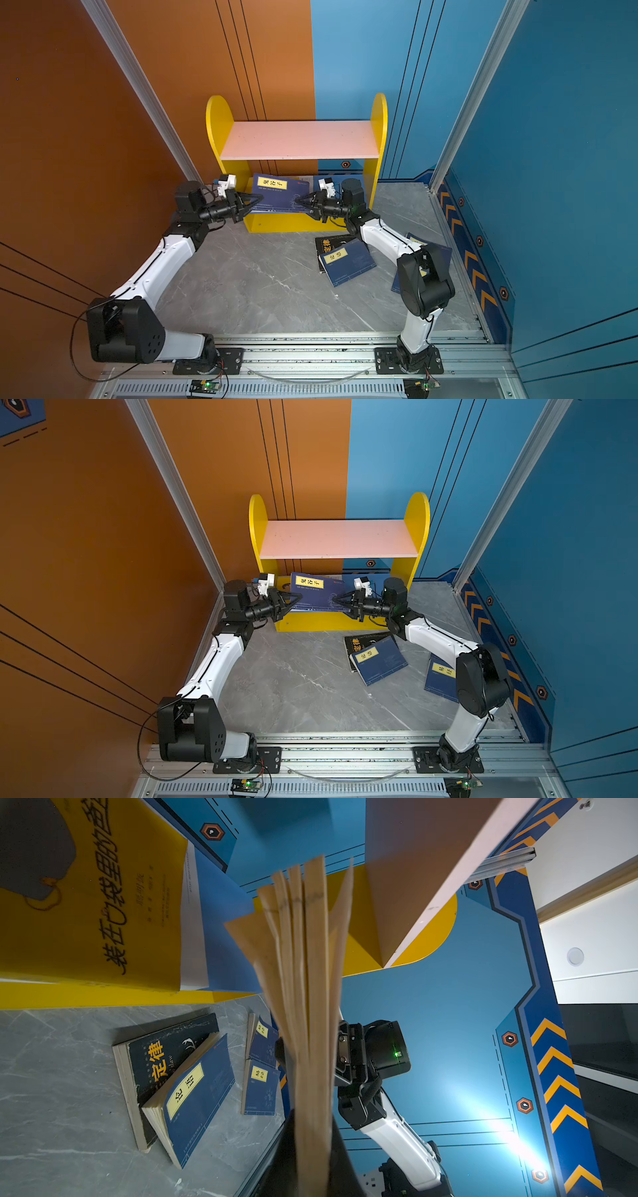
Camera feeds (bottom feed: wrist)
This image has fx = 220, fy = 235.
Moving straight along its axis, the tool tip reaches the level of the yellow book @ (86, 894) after 10cm.
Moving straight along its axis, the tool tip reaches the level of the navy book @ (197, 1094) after 23cm.
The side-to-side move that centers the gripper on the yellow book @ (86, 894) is 15cm to the left.
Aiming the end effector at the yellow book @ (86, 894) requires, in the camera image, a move up.
